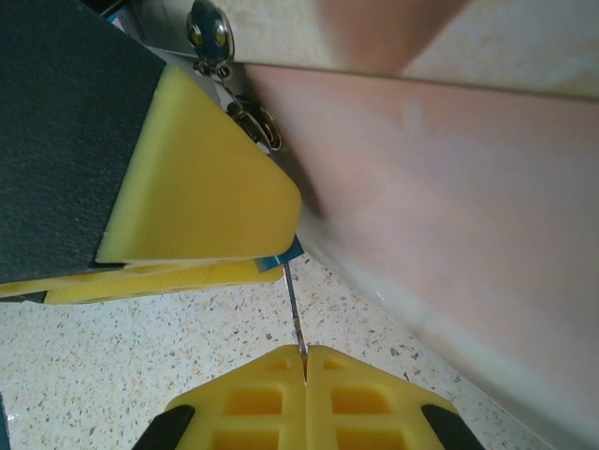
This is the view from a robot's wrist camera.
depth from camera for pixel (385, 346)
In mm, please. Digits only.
179
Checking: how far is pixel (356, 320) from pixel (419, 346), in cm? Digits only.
3.4
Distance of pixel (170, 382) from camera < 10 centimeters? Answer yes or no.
no
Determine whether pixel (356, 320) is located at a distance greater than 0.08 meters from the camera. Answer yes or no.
yes
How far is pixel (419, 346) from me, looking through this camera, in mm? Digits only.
173
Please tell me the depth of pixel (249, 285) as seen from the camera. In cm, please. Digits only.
22.9
